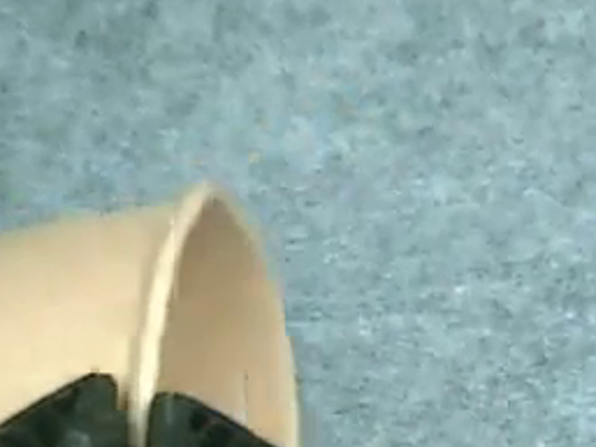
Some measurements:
- Range to the point at (562, 105)? A rough figure will do. Answer in a sentence.
- In this image, the depth of the point at (562, 105) is roughly 19cm.
- Please tell me the depth of the point at (284, 70) as seen from the camera. A rough figure will do. Answer in a sentence.
- The depth at the point at (284, 70) is 18cm.
- For this image, determine the depth of the point at (374, 128). A rough figure will do. Answer in a sentence.
- The depth at the point at (374, 128) is 19cm.
- please estimate depth for the point at (379, 68)
A rough figure will do. Answer in a sentence.
- The camera's distance to the point at (379, 68) comes out to 18cm.
